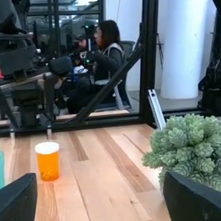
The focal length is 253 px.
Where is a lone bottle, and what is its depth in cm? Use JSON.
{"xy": [48, 160], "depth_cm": 47.4}
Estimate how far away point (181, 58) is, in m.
3.85
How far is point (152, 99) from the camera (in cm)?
74.0
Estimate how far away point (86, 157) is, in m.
0.59
